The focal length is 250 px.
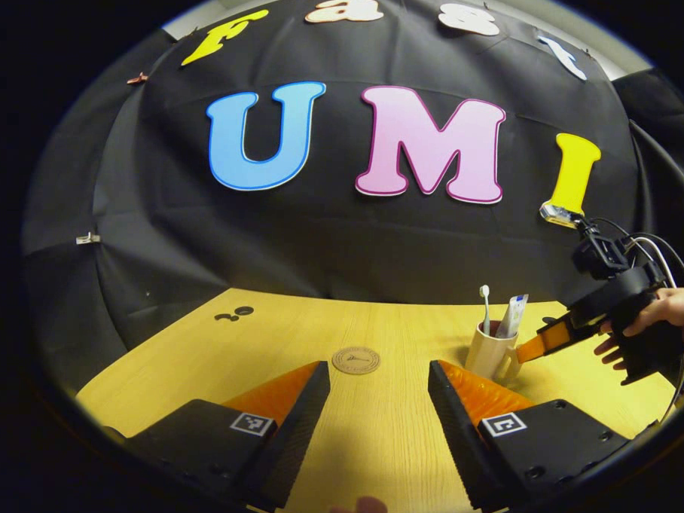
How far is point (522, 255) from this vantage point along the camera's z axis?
1.746 ft

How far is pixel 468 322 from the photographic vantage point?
530 mm

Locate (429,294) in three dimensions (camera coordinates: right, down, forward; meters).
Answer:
(0.238, 0.122, 0.626)

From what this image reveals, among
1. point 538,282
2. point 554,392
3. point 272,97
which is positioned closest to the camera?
point 554,392

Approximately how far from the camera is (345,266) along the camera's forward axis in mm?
622

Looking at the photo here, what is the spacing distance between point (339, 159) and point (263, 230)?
278 millimetres

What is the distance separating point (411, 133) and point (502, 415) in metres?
0.568

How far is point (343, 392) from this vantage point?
1.061ft

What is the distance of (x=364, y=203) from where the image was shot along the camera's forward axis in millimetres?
541

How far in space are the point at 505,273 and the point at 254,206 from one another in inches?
27.73

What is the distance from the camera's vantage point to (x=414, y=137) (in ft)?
1.528

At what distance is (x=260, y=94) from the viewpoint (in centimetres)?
45.0

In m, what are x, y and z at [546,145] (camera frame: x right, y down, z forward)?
(0.535, -0.355, 0.407)

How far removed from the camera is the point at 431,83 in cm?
41.0

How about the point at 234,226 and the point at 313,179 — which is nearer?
the point at 313,179

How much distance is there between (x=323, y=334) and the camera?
0.502 metres

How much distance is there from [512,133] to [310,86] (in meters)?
0.520

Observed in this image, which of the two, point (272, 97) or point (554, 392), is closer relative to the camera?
point (554, 392)

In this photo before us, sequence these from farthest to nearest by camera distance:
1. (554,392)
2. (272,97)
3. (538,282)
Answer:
(538,282)
(272,97)
(554,392)

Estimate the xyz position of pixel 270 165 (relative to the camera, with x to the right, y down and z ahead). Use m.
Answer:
(-0.175, -0.241, 0.518)

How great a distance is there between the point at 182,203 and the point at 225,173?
178mm

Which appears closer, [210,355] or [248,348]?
[210,355]

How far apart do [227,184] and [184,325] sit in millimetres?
400
